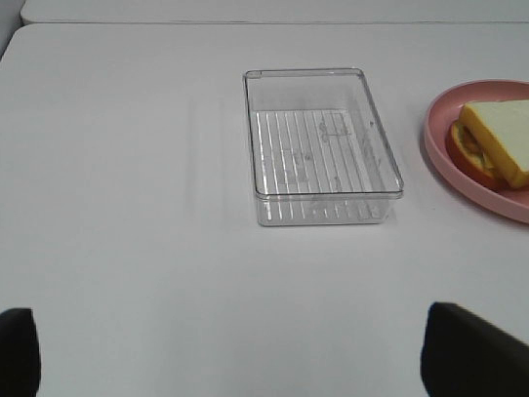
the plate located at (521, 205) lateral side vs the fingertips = Right
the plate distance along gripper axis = 309 millimetres
